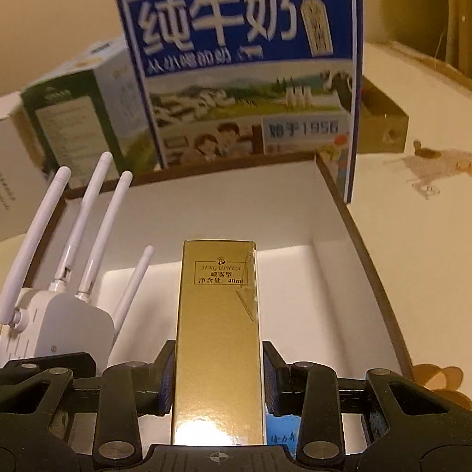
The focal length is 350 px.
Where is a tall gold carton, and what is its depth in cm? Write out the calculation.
Pixel: (217, 330)
Edges: (176, 343), (261, 343)
Size in the image = 261 − 176 = 85 px
Real size ≈ 3.1 cm
Distance from the camera = focal length × real size ÷ size in the image = 350 × 3.1 ÷ 85 = 12.8 cm
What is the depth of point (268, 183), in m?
0.313
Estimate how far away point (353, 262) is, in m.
0.227
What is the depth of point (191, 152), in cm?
36.5
